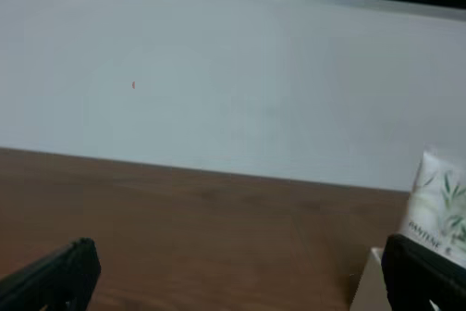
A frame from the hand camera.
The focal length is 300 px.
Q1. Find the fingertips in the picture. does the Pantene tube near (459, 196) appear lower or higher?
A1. higher

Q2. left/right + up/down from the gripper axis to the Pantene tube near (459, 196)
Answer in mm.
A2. right: 183 mm, down: 70 mm

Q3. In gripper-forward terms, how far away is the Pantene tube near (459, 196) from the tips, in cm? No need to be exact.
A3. 13 cm

